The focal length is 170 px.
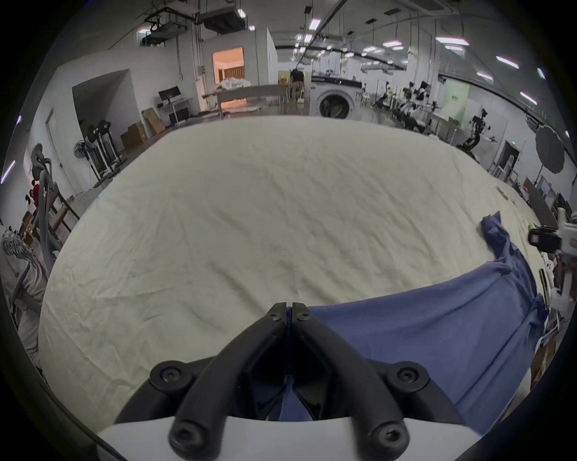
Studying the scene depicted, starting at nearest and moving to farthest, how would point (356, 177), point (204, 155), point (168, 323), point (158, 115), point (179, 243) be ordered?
point (168, 323), point (179, 243), point (356, 177), point (204, 155), point (158, 115)

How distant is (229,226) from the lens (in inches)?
8.80

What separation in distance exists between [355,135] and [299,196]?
429 millimetres

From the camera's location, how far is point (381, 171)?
0.339 m

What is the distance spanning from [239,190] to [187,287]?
177 millimetres

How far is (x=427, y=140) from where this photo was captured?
646 mm

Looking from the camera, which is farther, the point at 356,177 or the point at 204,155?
the point at 204,155

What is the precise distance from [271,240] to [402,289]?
0.171m

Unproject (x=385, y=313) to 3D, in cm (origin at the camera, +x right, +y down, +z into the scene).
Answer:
(7.9, 6.8, 11.5)

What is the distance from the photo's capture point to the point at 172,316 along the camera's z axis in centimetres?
13.9

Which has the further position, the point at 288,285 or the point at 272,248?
the point at 272,248

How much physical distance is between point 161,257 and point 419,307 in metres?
0.302

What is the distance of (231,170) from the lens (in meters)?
0.324

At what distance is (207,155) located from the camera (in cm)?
38.7

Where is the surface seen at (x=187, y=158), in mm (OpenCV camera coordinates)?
(-281, -201, 390)

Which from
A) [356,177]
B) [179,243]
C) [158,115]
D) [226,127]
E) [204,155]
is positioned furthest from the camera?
[158,115]

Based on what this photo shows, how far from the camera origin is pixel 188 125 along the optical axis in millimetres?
3605

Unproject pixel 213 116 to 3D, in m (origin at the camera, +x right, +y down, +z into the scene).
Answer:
(-2.295, -3.471, 4.076)

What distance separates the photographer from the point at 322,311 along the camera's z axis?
118 mm

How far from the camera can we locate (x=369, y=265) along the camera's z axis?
0.613 ft

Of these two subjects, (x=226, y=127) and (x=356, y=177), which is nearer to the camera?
(x=356, y=177)

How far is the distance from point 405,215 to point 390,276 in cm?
13.2

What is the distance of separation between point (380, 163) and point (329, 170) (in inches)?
6.34
